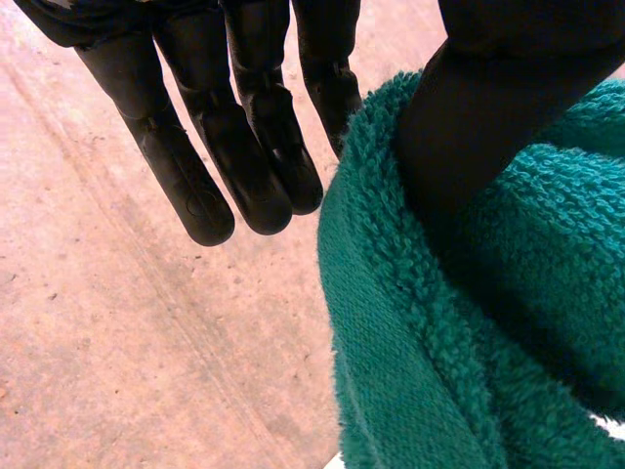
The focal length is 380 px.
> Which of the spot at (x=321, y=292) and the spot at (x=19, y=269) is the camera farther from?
The spot at (x=321, y=292).
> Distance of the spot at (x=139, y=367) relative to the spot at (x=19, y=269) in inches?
9.0 inches.
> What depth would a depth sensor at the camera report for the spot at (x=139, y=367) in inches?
23.3 inches.
